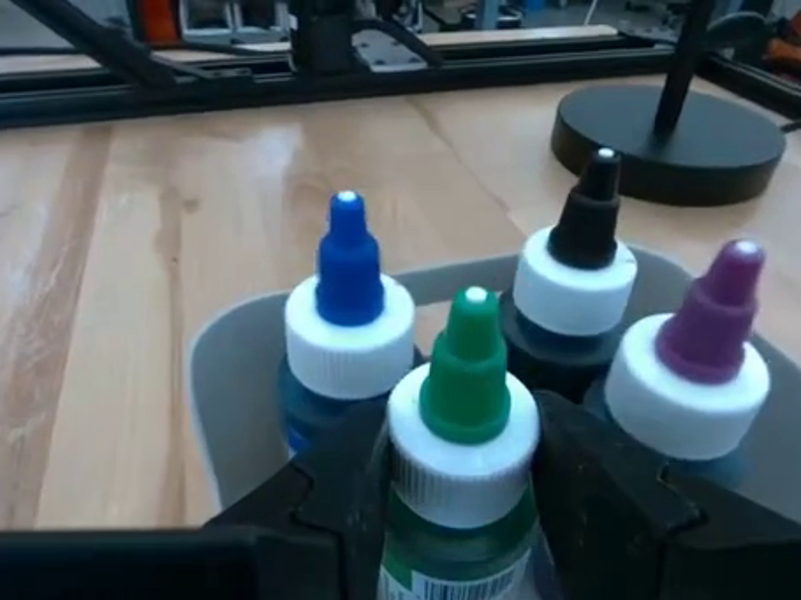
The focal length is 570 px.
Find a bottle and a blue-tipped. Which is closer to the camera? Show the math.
Bottle: pixel (462, 410), depth ~ 8.7 cm
Blue-tipped: pixel (349, 292), depth ~ 11.0 cm
Comparison: 8.7 < 11.0
Closer: bottle
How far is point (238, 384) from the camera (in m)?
0.140
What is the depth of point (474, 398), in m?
0.085
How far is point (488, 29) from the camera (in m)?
2.307
